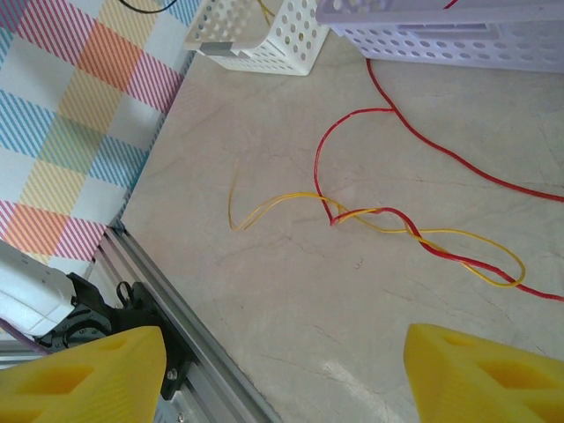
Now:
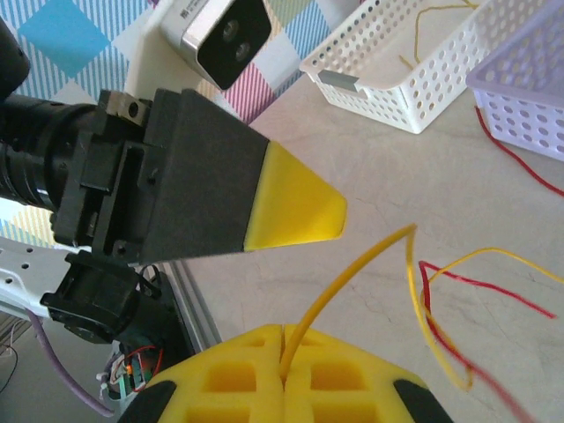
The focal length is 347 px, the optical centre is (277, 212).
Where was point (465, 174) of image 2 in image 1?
[353, 100]
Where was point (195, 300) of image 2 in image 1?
[171, 296]
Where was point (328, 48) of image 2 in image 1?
[204, 17]
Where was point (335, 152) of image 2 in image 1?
[245, 117]
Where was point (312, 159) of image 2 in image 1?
[228, 130]
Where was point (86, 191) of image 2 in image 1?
moved
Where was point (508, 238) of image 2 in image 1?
[396, 149]
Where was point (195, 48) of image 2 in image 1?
moved
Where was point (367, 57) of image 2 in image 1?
[247, 11]
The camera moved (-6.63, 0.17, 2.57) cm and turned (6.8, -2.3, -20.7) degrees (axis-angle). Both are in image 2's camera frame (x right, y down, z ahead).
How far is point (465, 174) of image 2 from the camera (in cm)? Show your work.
Match in image 1: (353, 100)
Lens distortion: small
Corrected for the turn = (353, 100) rotated by (-6.8, 2.3, 20.7) degrees = (392, 178)
Disparity in x = 392 - 465 = -73 px
Pixels from centre = 392 - 277 = 115 px
Depth = (focal length · move right - pixels from centre · move ahead) / disparity = (347 · (-6.63) - 115 · 2.57) / (-73) = (-2300.61 - 295.55) / (-73) = -2596.16 / (-73) = 35.6 cm
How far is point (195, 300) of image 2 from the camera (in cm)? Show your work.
Match in image 1: (171, 296)
Lens distortion: small
Corrected for the turn = (171, 296) rotated by (-6.8, 2.3, 20.7) degrees = (152, 297)
Disparity in x = 152 - 195 = -43 px
Pixels from centre = 152 - 277 = -125 px
Depth = (focal length · move right - pixels from centre · move ahead) / disparity = (347 · (-6.63) - (-125) · 2.57) / (-43) = (-2300.61 - (-321.25)) / (-43) = -1979.36 / (-43) = 46.0 cm
